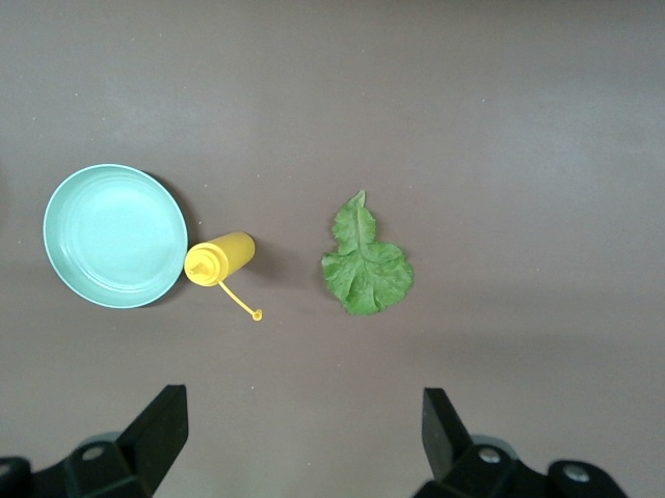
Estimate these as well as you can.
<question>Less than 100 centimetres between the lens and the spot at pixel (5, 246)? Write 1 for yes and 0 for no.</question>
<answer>1</answer>
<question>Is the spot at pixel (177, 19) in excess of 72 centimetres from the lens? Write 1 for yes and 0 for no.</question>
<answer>0</answer>
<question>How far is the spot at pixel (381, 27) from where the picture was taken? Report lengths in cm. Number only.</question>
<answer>51.7</answer>
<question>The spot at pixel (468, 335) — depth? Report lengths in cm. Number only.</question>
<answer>58.0</answer>
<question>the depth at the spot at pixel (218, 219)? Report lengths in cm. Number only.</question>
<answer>56.2</answer>
